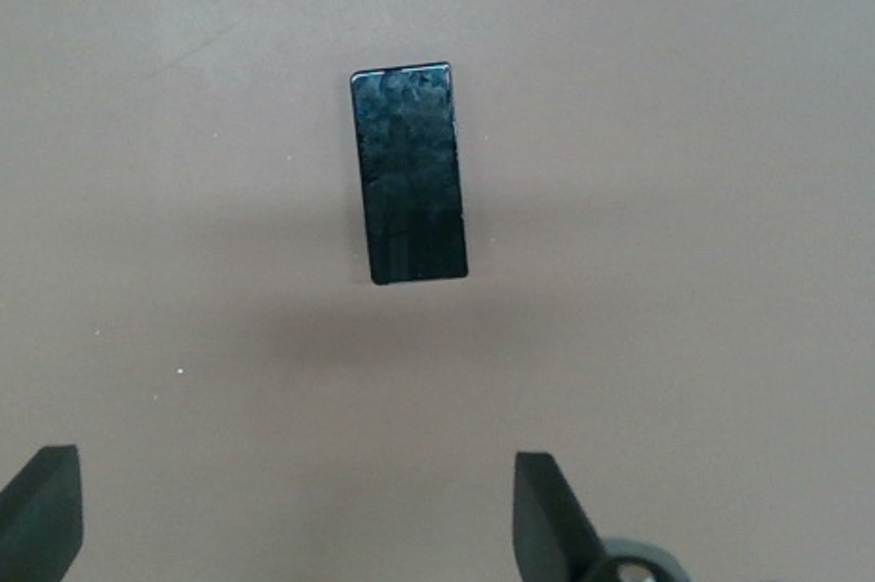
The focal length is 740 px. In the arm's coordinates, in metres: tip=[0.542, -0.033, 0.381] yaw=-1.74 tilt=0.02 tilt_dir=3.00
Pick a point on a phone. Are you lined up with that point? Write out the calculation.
Phone: at (400, 103)
Going straight down, the gripper lands at: (333, 213)
Gap right in the picture ≈ 0.049 m
Gap up in the picture ≈ 0.079 m
Picture right, in the arm's axes = (cos(yaw), sin(yaw)) = (cos(-1.74), sin(-1.74)) = (-0.168, -0.986)
Picture up, in the arm's axes = (-sin(yaw), cos(yaw)) = (0.986, -0.168)
Move = gap right * picture right + gap up * picture up = 0.049 * (-0.168, -0.986) + 0.079 * (0.986, -0.168) = (0.070, -0.062) m
Goal = tip + move = (0.542, -0.033) + (0.070, -0.062) = (0.612, -0.095) m
Distance to move = sqrt(0.070^2 + (-0.062)^2) = 0.094 m
Lined up (within 0.02 m)? 0.094 >= 0.02, so no
